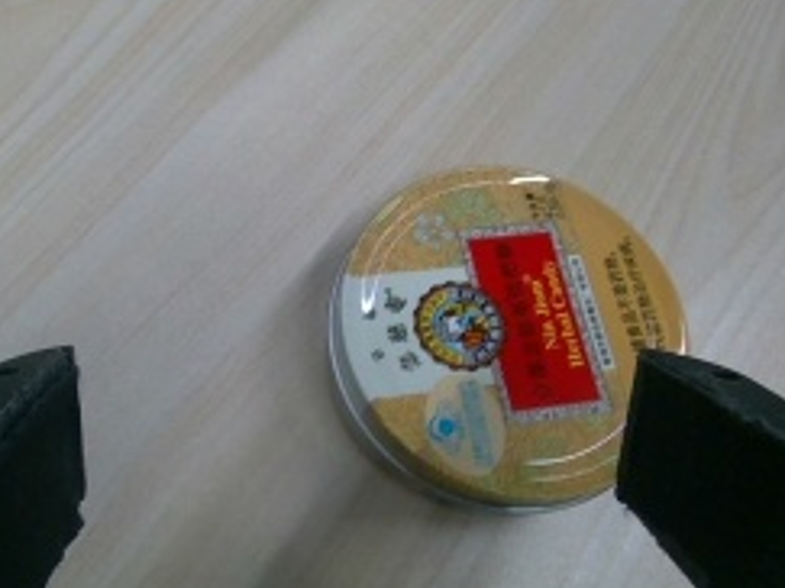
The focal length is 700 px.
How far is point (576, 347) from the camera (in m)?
0.14
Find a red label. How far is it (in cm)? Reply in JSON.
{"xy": [544, 366], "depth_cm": 13.4}
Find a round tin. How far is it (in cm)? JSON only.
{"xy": [505, 292], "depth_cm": 13.9}
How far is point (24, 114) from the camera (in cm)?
17.1
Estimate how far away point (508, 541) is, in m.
0.15
